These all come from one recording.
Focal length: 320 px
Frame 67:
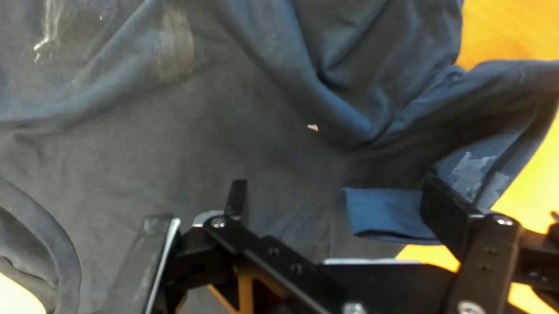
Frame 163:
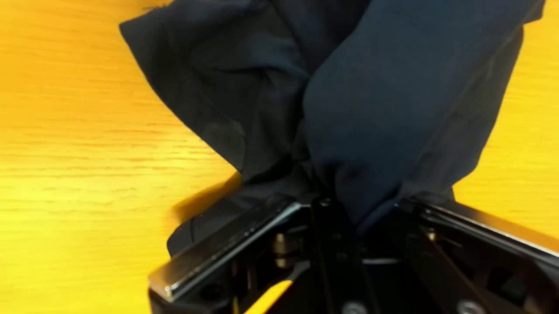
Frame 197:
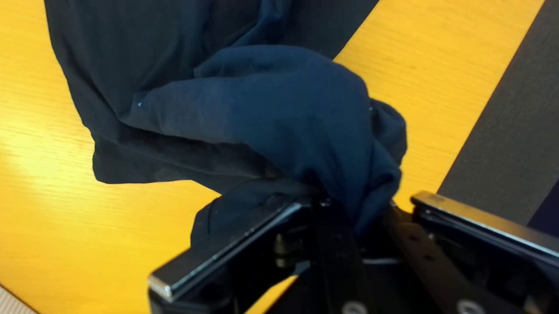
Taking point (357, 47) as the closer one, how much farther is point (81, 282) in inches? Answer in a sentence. Along the optical axis, point (81, 282) is offset behind point (357, 47) by 2.6 inches.
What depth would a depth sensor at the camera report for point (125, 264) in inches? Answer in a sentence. Point (125, 264) sits 16.1 inches from the camera.
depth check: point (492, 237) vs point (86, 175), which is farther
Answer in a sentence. When point (492, 237) and point (86, 175) are compared by camera distance, the farther is point (86, 175).
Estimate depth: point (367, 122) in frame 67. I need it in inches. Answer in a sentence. The camera's distance to point (367, 122) in frame 67 comes out to 7.2 inches.
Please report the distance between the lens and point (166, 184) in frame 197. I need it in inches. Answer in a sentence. The z-distance from the camera to point (166, 184) in frame 197 is 14.7 inches.
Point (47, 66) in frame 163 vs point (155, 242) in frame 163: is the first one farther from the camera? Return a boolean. false
